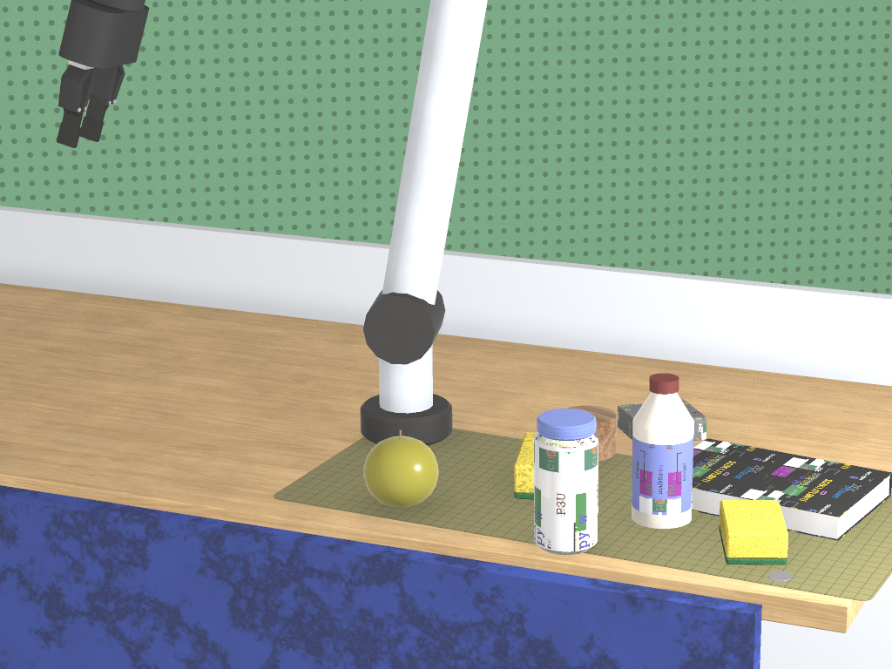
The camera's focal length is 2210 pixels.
- what is distance between the spot at pixel (549, 418) and the book at (788, 482)
No need to be exact. Tell me briefly.
- Close to 0.3 metres.
- Length of the straight line joining the coin at (780, 576) and the jar at (565, 481)? No need to be exact. Tell me briefly.
- roughly 0.2 metres
- how far is it the spot at pixel (731, 262) to the sponge at (753, 532)
No need to be exact. Tell me briefly.
- Somewhere around 2.8 metres.
- The sponge at (753, 532) is how far from the camera? No need to be exact. Answer in a sentence.
- I'd estimate 2.2 metres.
- farther from camera: the spot at pixel (550, 267) or the jar at (565, 481)? Answer in a sentence.
- My answer is the spot at pixel (550, 267).
